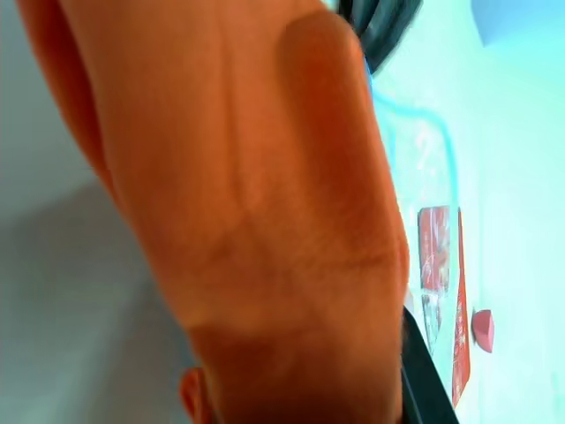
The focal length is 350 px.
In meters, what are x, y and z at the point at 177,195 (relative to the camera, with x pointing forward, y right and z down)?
(0.067, -0.019, -0.003)

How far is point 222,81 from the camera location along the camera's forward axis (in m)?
0.07

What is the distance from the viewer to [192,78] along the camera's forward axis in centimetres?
6.5

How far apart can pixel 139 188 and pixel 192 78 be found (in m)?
0.02

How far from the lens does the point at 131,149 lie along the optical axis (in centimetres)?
6.6

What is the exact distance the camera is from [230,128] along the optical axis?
0.219ft

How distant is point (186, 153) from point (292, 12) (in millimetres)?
37

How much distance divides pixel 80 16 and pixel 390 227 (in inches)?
2.75

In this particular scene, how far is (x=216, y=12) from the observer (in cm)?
6.9

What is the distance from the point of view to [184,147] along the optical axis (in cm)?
6.5

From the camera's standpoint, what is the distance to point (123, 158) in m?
0.07

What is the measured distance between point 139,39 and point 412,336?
7.7 centimetres

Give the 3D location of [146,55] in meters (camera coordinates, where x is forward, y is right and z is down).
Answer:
(0.064, -0.024, -0.029)

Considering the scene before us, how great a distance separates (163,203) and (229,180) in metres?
0.01

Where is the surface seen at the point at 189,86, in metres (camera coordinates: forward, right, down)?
(0.065, -0.017, -0.023)

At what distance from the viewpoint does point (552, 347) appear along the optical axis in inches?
23.06

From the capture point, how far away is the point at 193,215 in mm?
67
